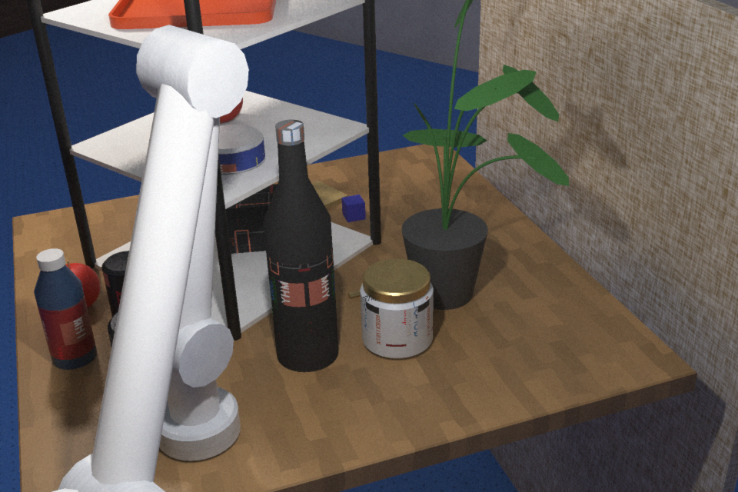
Say how far the can located at (240, 148) is from the bottle located at (63, 312).
11.2 inches
What's the length of the vector from the point at (316, 177) to the jar located at (397, 308)?
21.0 inches
Which of the point at (334, 289) or the block located at (354, 208) is the shorter distance from the camera?
the point at (334, 289)
